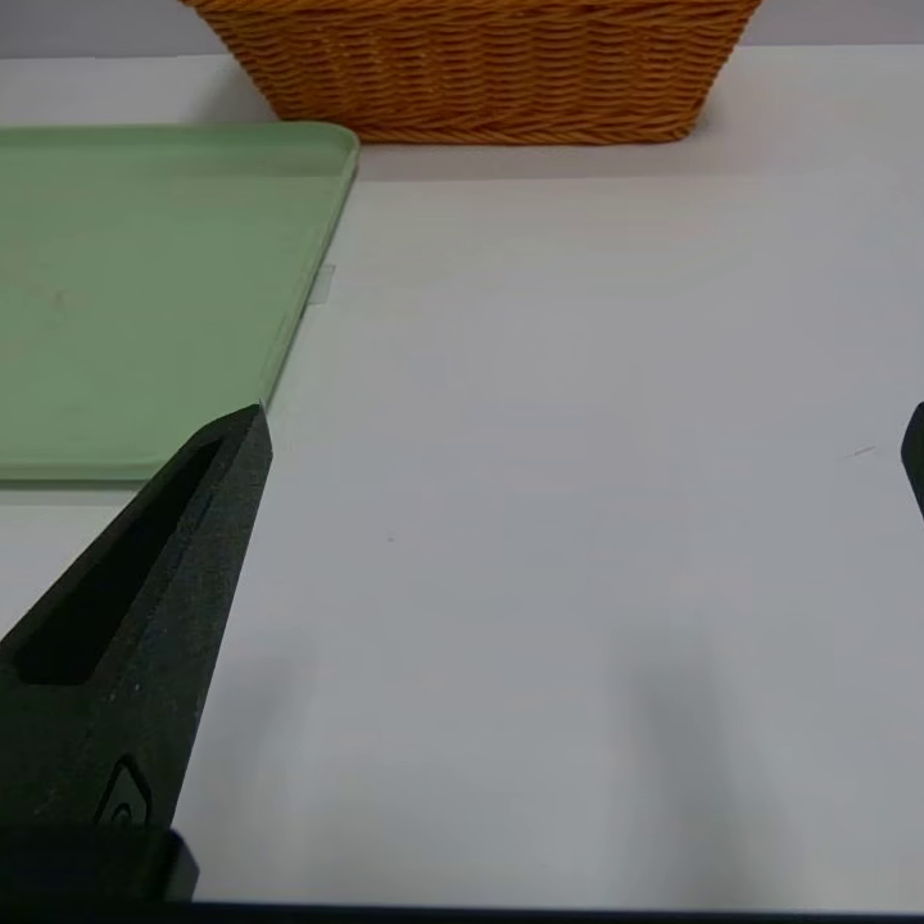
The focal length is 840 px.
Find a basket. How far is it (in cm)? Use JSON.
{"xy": [434, 72], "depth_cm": 41.3}
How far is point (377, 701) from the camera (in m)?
0.207
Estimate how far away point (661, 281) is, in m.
0.345
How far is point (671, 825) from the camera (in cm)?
18.3
